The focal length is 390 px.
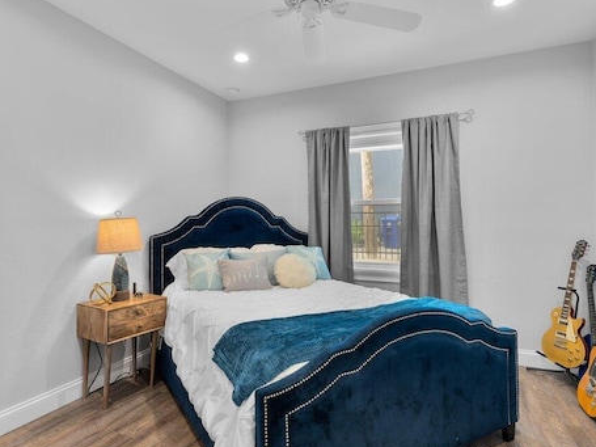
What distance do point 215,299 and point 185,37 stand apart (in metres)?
2.04

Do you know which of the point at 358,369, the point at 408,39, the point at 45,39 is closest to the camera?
the point at 358,369

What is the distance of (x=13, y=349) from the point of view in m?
2.35

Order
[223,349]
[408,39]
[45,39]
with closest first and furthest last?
[223,349], [45,39], [408,39]

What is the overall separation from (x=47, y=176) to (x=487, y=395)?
3.01 m

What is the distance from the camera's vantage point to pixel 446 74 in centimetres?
371

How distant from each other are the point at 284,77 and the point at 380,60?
3.12ft

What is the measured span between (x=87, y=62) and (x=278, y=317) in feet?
7.61

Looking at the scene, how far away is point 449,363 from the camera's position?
204 centimetres

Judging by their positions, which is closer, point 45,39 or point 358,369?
point 358,369

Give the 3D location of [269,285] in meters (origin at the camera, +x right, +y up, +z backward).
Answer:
(-0.25, -0.51, -3.29)

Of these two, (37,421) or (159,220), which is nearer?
(37,421)

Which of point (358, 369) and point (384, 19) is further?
point (384, 19)

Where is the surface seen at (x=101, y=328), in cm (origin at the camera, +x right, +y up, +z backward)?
(-131, -70, -257)

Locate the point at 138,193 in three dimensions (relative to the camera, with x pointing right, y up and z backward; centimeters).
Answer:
(-138, 26, -332)

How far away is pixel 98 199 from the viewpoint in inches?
116

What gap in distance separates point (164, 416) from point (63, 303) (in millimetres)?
1037

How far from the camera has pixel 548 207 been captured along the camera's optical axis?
343 cm

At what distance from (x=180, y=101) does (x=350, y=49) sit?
5.59ft

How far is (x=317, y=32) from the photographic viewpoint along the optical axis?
89.3 inches

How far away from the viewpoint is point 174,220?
148 inches

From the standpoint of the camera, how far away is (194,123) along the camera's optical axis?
406cm

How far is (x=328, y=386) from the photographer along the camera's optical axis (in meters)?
1.63
